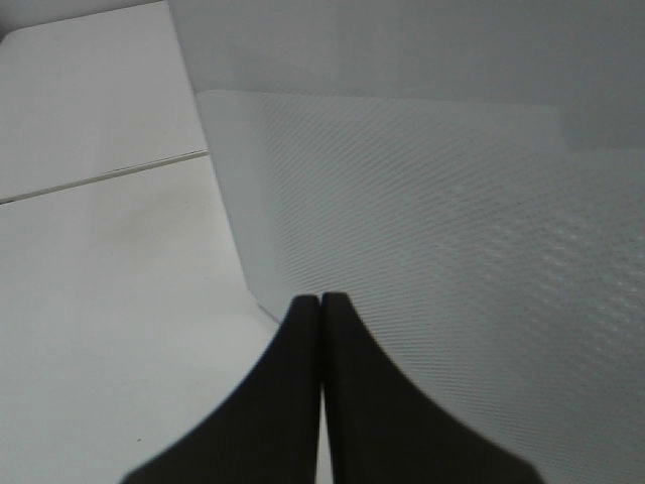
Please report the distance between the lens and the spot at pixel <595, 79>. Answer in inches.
Roughly 4.4 in.
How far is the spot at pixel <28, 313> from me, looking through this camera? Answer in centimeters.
Roughly 39.4 cm from the viewpoint.
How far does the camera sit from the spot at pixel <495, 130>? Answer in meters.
Estimated at 0.134 m.
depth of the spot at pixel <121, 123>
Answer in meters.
About 0.621 m.
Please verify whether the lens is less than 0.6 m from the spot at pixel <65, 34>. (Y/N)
N
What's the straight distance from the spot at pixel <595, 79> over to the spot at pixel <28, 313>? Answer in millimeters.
418 mm or so.
